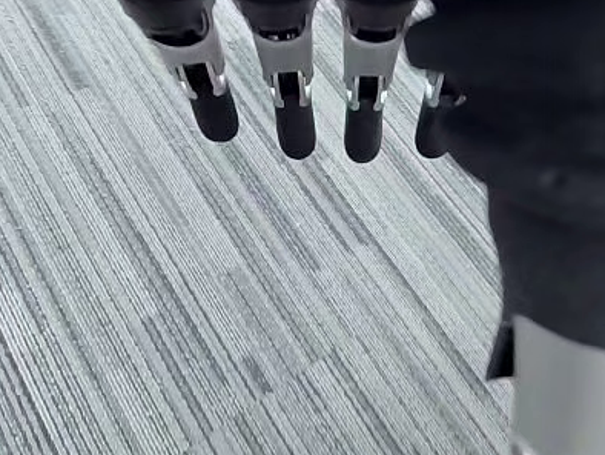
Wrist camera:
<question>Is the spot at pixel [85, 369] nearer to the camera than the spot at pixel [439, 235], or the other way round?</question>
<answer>spot at pixel [85, 369]</answer>
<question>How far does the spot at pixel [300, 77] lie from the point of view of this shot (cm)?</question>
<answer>15.2</answer>
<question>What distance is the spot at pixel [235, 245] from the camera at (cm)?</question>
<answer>57.4</answer>
